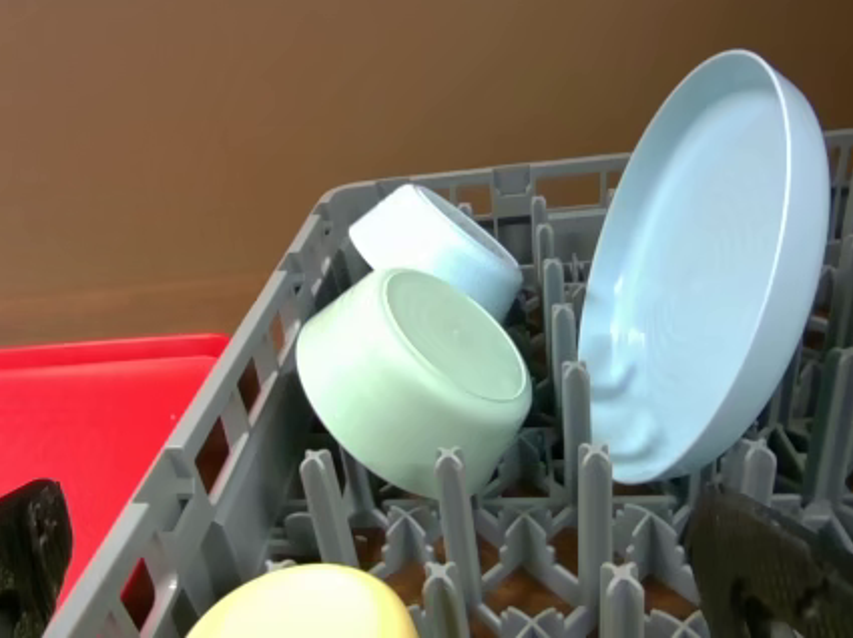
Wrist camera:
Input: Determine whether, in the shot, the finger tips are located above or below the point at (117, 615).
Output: above
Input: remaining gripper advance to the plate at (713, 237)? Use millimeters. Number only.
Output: 207
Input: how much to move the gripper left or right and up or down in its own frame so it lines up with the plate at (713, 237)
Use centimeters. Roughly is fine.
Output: 15 to the right, then 4 down
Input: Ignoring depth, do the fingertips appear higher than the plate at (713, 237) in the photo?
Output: no
